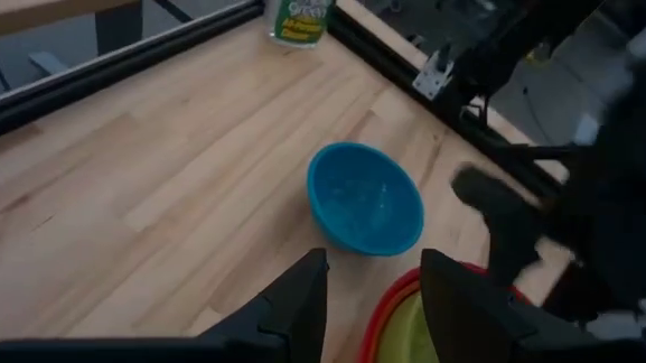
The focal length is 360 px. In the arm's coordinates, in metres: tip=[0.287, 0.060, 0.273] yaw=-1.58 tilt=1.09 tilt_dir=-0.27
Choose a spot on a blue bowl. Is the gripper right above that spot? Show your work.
Blue bowl: pixel (363, 202)
Spot straight below the gripper: below the image
Offset right in the image ~ 0.131 m
Offset up in the image ~ 0.255 m
Image right, in the arm's axes = (cos(yaw), sin(yaw)) = (cos(-1.58), sin(-1.58)) = (-0.009, -1.000)
Image up, in the arm's axes = (-sin(yaw), cos(yaw)) = (1.000, -0.009)
Move = offset right * image right + offset up * image up = 0.131 * (-0.009, -1.000) + 0.255 * (1.000, -0.009) = (0.254, -0.133) m
Goal = tip + move = (0.287, 0.060) + (0.254, -0.133) = (0.541, -0.073) m
Length of the move = sqrt(0.254**2 + (-0.133)**2) = 0.287 m
Lined up (within 0.02 m)? 0.287 >= 0.02, so no
